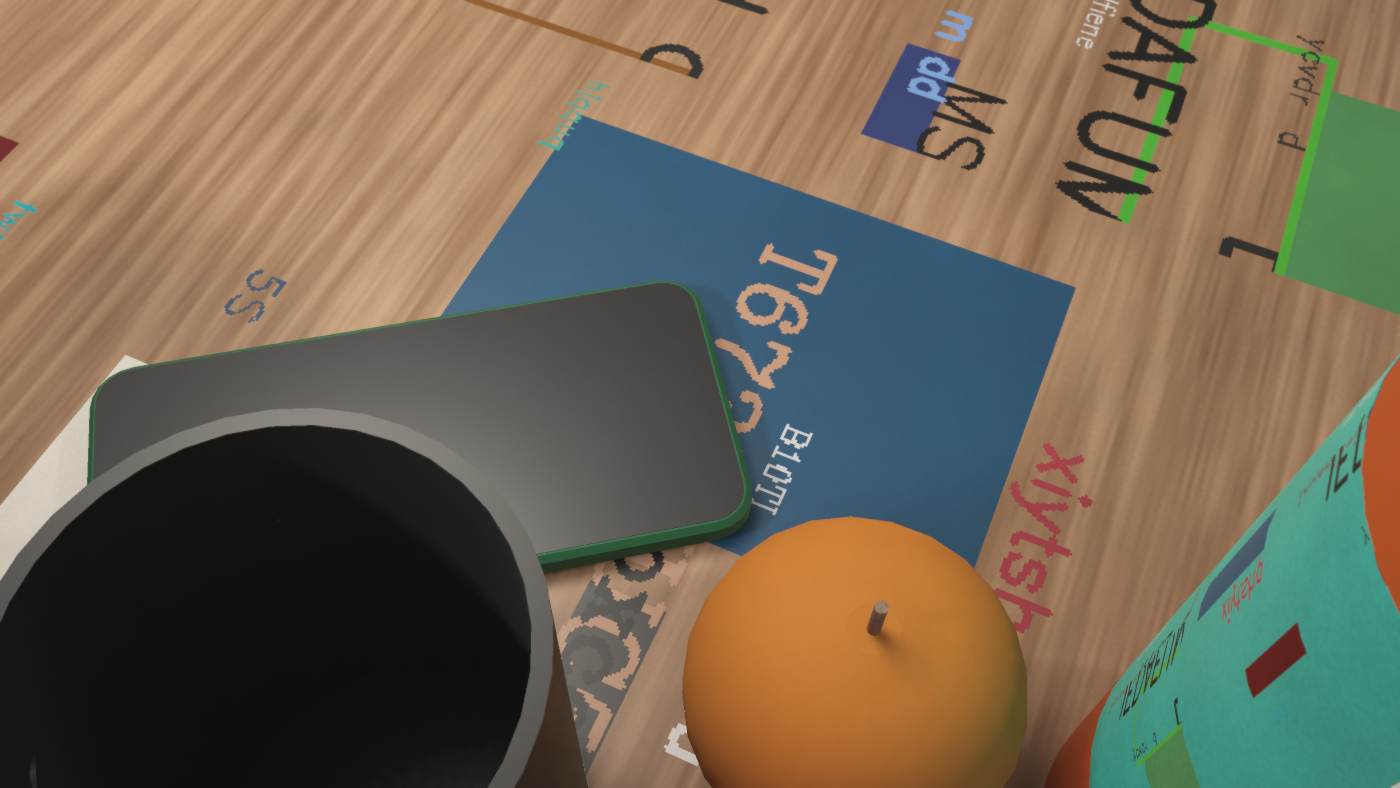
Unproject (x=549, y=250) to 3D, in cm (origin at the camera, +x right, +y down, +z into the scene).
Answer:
(-4.1, -3.9, 34.9)

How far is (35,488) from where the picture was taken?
30.8 centimetres

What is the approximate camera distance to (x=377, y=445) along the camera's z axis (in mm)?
195

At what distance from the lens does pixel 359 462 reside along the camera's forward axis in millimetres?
202

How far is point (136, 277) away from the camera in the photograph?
1.121 ft

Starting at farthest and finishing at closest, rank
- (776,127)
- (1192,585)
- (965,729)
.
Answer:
(776,127)
(1192,585)
(965,729)

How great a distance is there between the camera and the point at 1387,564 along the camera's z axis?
13.7cm

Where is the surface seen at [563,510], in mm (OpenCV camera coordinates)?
(-32, 27, 298)

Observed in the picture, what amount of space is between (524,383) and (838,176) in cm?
11.3

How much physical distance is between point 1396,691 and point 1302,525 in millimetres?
26

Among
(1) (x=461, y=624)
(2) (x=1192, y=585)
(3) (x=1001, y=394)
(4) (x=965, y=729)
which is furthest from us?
(3) (x=1001, y=394)

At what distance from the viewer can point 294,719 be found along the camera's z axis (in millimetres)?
275

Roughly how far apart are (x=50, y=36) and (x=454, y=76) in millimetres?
124

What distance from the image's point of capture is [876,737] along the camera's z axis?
0.22m

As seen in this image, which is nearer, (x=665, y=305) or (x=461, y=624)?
(x=461, y=624)

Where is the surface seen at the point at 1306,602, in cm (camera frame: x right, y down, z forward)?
(7.3, 2.5, 15.5)

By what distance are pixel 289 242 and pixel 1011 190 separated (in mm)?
201

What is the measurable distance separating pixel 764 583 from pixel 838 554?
1.5cm

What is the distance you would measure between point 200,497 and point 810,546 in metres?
0.11

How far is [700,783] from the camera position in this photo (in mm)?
274

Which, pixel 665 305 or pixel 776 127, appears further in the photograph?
pixel 776 127

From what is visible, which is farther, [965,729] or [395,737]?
[395,737]

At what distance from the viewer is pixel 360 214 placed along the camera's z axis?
35.4 centimetres
